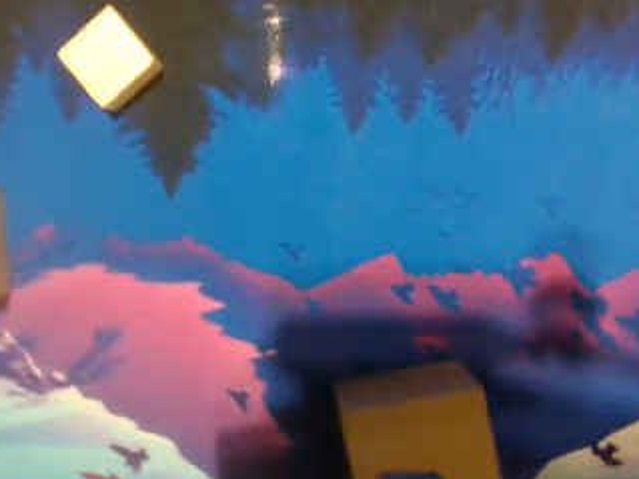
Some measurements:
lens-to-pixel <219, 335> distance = 16.8 in
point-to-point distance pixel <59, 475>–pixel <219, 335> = 4.1 in
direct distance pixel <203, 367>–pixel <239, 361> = 0.7 in
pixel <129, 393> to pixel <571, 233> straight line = 8.7 in
